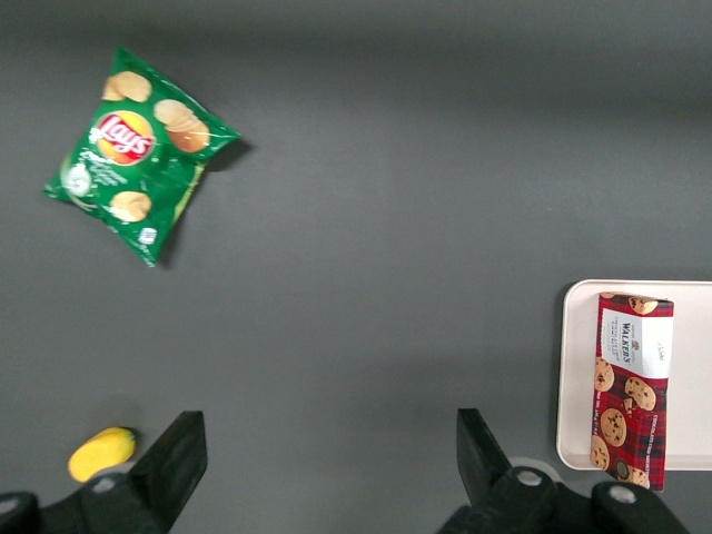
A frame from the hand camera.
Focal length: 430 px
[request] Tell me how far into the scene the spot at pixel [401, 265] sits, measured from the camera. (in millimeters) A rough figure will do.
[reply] around 567 millimetres
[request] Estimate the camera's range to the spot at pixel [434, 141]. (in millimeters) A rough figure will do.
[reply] around 555 millimetres
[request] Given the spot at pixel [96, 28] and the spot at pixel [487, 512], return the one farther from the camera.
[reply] the spot at pixel [96, 28]
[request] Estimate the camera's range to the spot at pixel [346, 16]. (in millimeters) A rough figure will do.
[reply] around 540 millimetres
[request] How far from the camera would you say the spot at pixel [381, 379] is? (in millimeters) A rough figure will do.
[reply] around 581 millimetres
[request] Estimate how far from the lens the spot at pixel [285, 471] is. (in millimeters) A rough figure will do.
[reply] around 587 millimetres
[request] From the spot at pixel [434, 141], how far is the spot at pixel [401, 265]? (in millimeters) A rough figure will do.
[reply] around 165 millimetres
